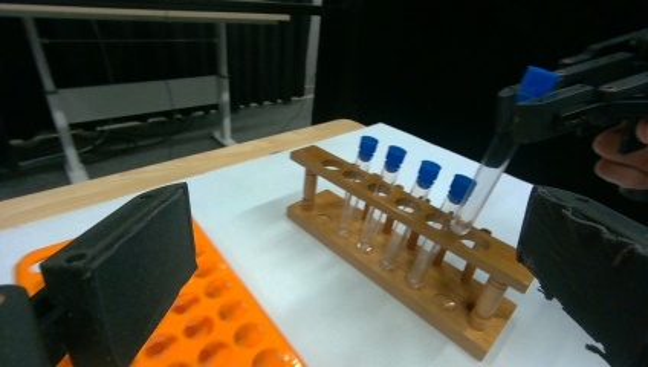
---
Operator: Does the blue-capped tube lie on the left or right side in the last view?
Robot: right
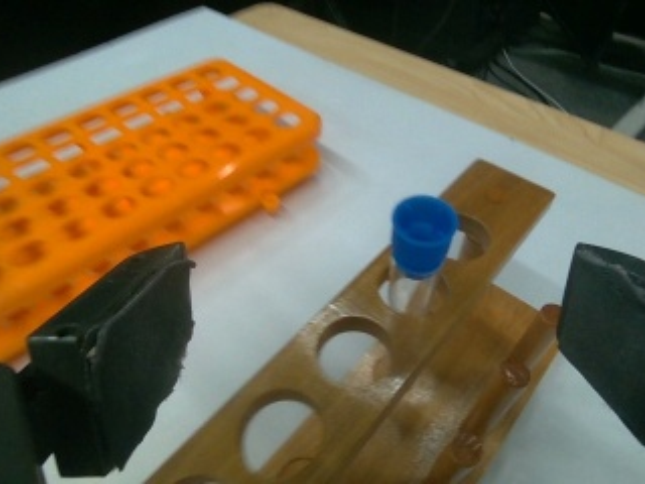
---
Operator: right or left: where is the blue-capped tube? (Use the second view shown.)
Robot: right
